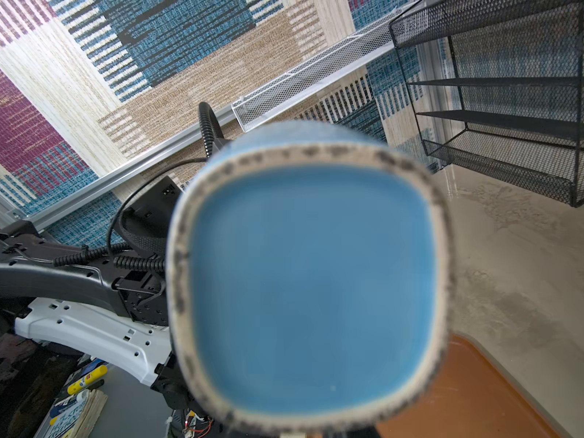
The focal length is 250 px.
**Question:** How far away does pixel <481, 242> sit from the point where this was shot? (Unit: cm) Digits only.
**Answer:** 45.5

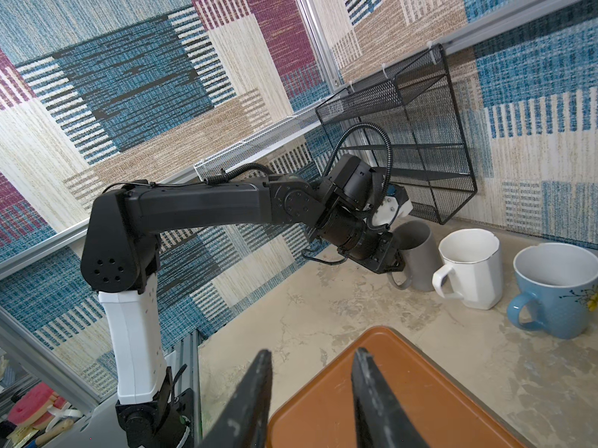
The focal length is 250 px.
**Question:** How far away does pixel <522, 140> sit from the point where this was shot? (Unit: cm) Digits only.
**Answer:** 44.3

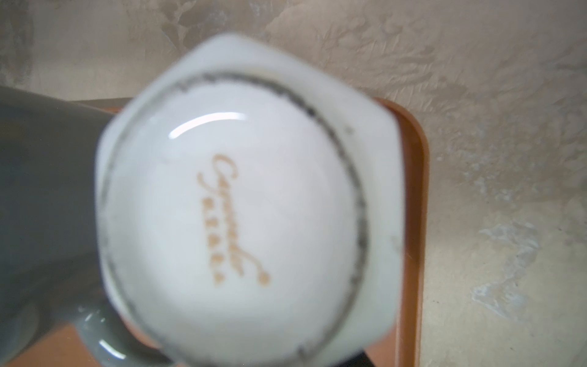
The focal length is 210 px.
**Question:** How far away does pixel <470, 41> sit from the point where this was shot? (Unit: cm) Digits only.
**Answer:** 12.5

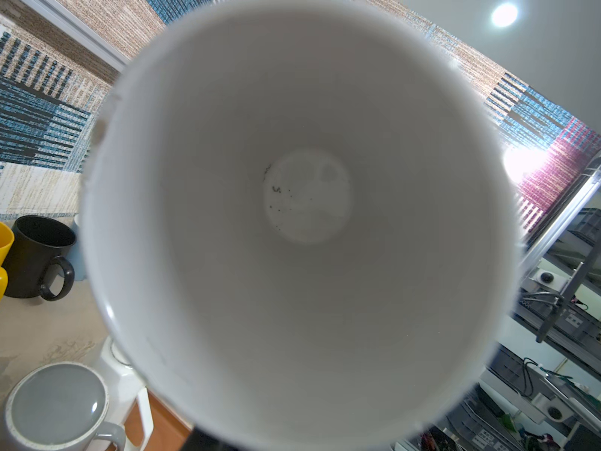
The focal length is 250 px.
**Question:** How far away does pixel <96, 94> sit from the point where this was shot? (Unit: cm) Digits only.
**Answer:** 49.6

